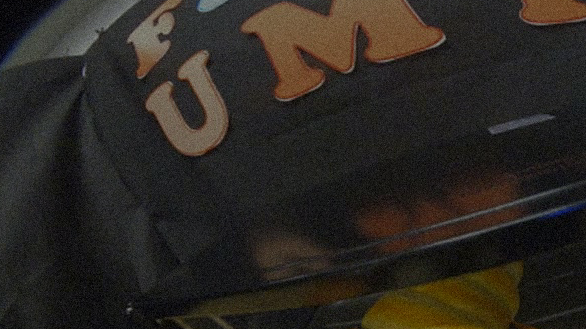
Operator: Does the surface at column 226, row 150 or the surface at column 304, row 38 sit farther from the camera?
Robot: The surface at column 226, row 150
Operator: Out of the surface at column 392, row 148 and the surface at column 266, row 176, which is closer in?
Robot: The surface at column 392, row 148
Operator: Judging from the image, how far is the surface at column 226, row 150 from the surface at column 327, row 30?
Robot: 15.1 in
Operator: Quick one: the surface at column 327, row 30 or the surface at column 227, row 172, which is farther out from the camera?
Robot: The surface at column 227, row 172
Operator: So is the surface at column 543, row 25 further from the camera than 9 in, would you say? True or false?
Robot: True
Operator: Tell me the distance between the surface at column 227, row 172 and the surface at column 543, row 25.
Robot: 30.2 in
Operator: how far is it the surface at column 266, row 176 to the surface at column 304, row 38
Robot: 13.8 in
